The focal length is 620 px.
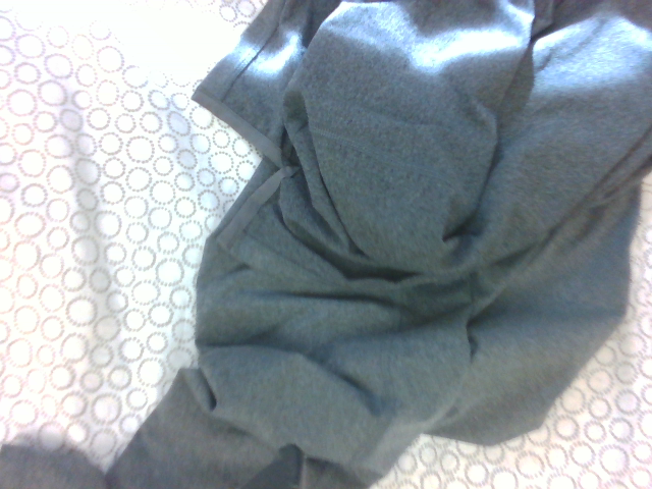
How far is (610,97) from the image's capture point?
1.186ft

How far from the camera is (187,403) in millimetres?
361

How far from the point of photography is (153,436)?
1.189ft

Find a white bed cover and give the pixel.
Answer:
[92,255]

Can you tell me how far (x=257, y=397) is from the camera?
1.145ft

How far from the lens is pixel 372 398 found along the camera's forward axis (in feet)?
1.14

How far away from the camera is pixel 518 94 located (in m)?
0.37

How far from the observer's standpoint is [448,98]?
0.36 meters

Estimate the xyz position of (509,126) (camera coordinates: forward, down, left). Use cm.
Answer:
(36.9, -6.6, -10.9)

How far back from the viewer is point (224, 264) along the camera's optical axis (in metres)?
0.37
